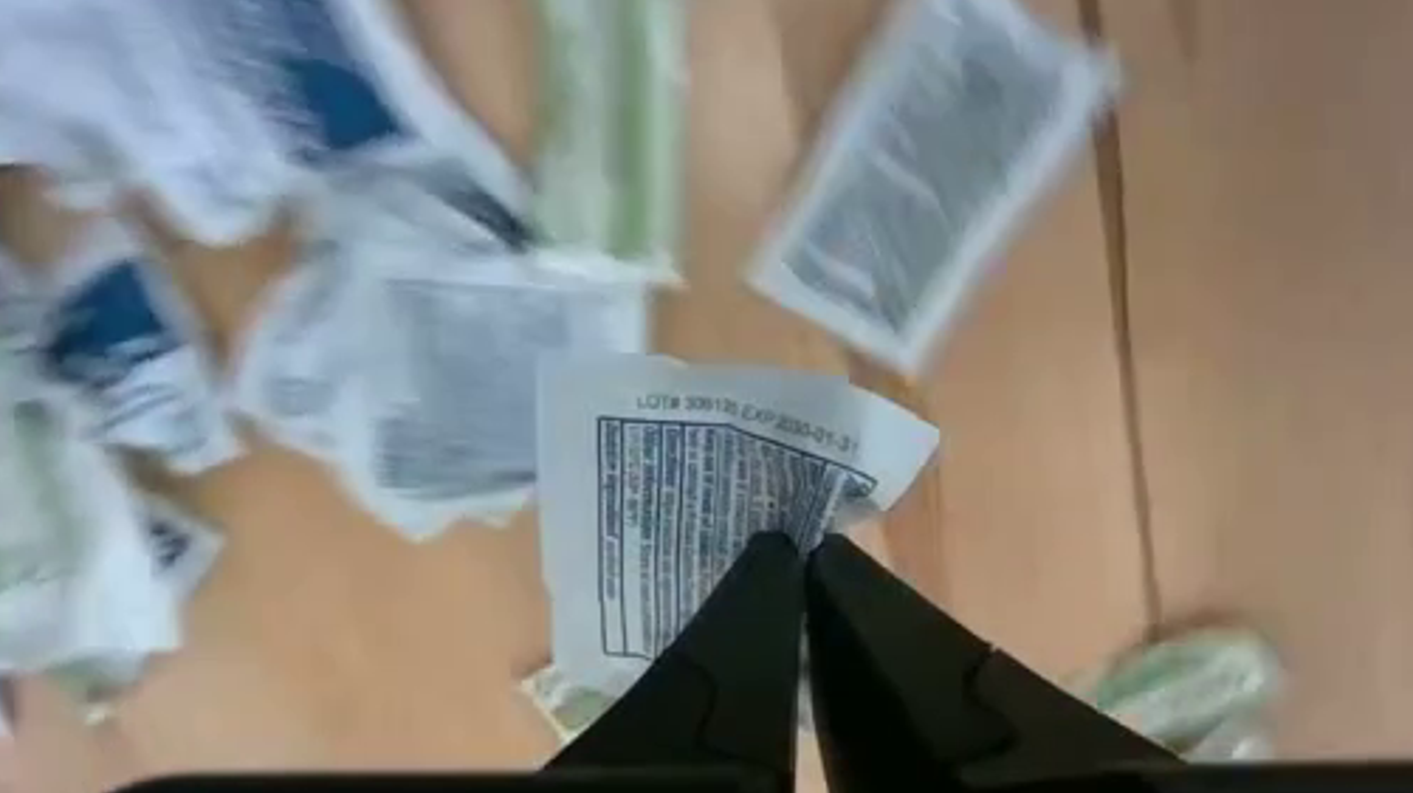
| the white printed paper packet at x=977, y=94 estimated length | 5.6 cm |
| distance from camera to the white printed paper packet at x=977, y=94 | 13.9 cm |
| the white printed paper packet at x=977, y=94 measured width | 3.5 cm |
